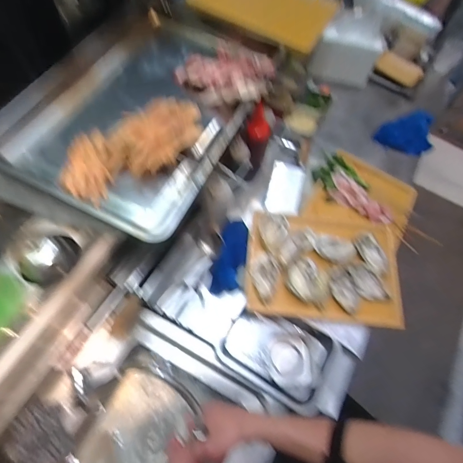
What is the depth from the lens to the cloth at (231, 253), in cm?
78.3
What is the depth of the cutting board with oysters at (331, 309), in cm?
76.3
